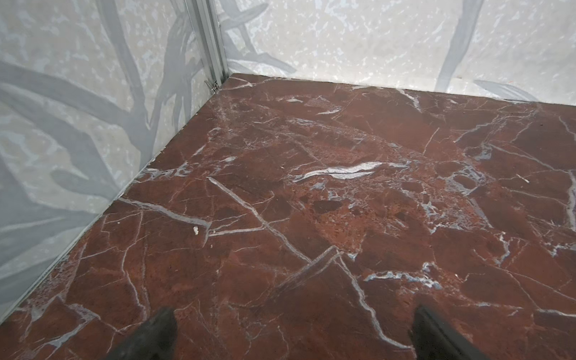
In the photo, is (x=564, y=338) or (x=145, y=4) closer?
(x=564, y=338)

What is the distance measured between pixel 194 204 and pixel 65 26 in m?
0.21

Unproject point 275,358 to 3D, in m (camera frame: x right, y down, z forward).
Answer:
(-0.007, 0.106, 0.153)

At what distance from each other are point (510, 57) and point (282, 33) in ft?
1.11

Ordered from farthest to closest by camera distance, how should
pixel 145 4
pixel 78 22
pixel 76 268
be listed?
pixel 145 4 > pixel 78 22 > pixel 76 268

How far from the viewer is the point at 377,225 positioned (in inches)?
8.36

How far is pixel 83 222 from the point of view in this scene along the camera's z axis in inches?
11.24

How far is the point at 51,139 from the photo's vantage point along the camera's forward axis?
0.25 meters

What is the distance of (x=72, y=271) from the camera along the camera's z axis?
0.657 ft

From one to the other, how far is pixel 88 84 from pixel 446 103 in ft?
1.47

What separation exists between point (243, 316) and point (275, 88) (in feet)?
1.03

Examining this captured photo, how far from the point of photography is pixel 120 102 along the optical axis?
311 millimetres

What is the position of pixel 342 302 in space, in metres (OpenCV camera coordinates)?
(0.040, 0.083, 0.172)

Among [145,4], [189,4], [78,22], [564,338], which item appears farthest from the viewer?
[189,4]

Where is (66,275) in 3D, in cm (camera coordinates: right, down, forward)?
(-17.8, 7.2, 19.9)

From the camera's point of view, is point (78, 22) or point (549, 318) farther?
point (78, 22)

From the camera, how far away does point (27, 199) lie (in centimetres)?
23.4

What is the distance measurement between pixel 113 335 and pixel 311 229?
159 millimetres

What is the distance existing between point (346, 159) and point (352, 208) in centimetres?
6.5

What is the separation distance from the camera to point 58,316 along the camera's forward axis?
0.18m

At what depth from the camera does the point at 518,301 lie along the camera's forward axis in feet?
0.54

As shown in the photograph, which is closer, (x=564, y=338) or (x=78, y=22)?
(x=564, y=338)

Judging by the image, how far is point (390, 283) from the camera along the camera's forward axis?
179 millimetres
